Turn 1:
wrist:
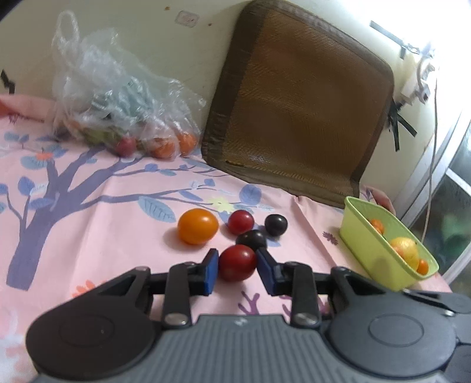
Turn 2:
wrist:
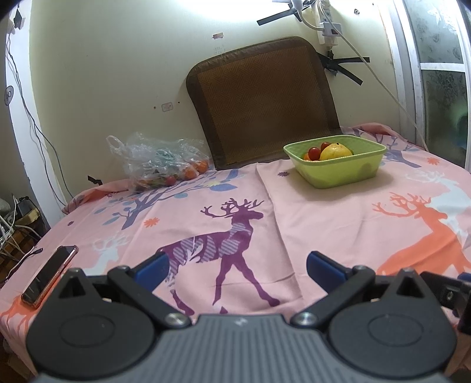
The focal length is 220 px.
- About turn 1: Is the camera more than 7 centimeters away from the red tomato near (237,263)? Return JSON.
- {"value": true}
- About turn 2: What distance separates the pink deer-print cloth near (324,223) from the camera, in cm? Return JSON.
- {"value_cm": 26.5}
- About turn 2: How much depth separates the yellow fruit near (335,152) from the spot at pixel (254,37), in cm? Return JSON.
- {"value_cm": 14.2}
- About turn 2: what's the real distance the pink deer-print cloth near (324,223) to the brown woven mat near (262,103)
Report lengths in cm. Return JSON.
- {"value_cm": 42.4}
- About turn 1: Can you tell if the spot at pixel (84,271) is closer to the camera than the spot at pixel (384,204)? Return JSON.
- {"value": true}
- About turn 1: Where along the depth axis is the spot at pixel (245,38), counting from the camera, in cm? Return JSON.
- {"value_cm": 27.8}
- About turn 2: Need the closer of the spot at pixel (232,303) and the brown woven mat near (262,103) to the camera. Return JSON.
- {"value": "spot at pixel (232,303)"}
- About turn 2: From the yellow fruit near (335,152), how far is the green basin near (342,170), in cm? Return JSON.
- {"value_cm": 4.2}
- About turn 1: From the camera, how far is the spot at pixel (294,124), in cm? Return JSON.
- {"value_cm": 37.9}
